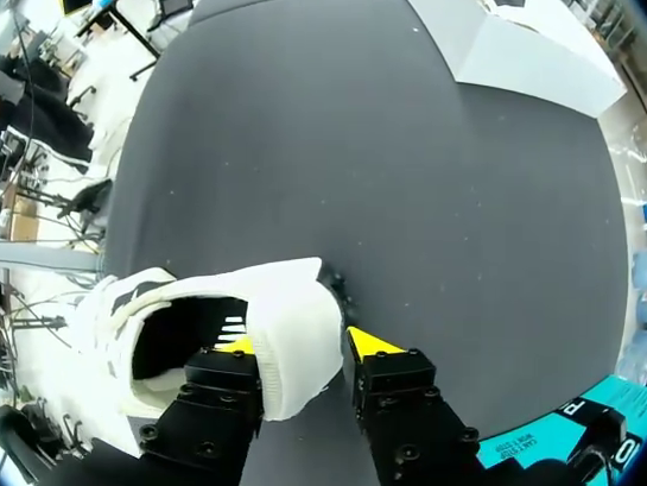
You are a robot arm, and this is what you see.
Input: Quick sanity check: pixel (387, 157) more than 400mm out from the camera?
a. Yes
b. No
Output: b
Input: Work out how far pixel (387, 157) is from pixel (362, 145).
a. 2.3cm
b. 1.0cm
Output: a
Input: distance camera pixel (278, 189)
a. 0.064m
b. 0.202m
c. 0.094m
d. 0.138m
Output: b
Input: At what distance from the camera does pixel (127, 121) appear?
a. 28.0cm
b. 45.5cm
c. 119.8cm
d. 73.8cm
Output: c
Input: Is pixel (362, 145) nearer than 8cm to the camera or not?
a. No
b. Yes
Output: a
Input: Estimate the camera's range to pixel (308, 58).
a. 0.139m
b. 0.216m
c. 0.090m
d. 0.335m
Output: b
